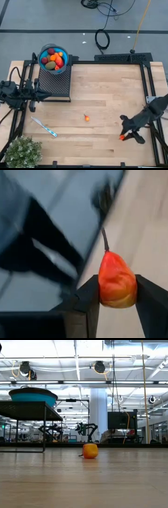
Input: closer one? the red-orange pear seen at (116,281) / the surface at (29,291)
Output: The red-orange pear seen at (116,281) is the nearer one.
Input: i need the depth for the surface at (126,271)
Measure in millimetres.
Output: Its depth is about 90 millimeters.
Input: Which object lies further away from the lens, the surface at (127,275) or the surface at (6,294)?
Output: The surface at (6,294).
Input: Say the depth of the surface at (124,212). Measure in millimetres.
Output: Estimated at 316 millimeters.
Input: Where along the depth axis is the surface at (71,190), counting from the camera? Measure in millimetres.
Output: Looks like 2096 millimeters.
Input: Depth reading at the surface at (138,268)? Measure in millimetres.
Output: About 245 millimeters from the camera.
